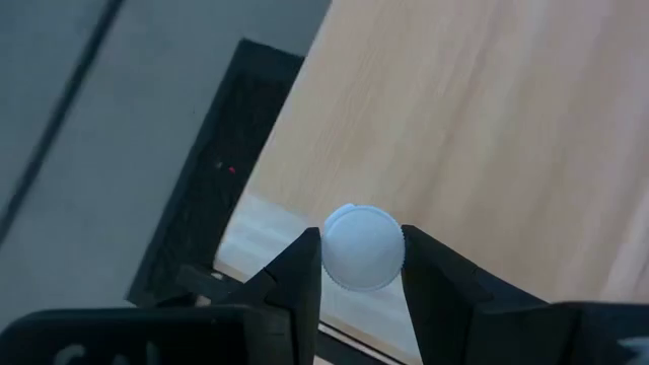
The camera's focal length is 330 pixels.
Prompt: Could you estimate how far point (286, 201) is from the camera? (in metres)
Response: About 0.199 metres.

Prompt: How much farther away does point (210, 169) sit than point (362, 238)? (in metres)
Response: About 0.571 metres.

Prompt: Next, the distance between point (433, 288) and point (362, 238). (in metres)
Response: About 0.034 metres.

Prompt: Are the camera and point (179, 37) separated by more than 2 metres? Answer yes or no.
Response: No.

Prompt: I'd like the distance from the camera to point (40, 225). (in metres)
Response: About 1.366 metres.

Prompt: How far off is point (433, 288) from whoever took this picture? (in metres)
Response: About 0.077 metres.

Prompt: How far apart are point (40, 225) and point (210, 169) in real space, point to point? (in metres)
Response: About 1.205 metres.

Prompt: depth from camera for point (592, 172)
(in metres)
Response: About 0.171 metres.

